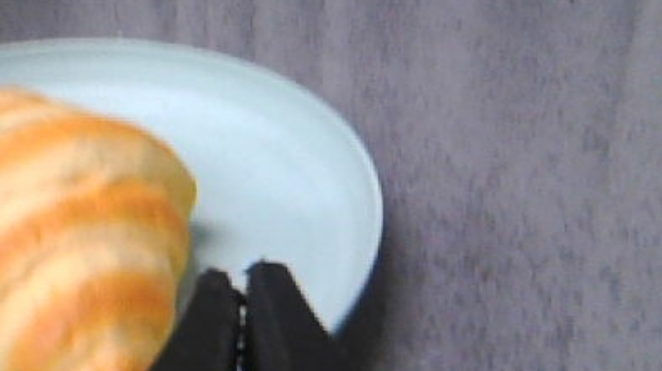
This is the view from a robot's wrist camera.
> What is the separation between the fingertips and the glossy golden-orange croissant-shaped bread roll at (37, 237)?
(A) 9.7 centimetres (B) 43.9 centimetres (C) 93.6 centimetres (D) 20.6 centimetres
A
